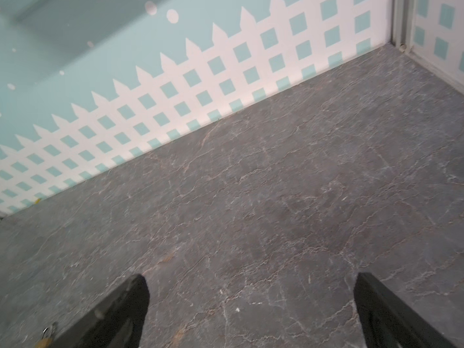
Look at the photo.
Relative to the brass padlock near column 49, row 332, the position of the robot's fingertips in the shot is higher.
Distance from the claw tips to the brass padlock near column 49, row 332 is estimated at 17 inches.
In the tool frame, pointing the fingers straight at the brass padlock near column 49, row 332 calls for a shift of 12 inches to the left and 11 inches down.
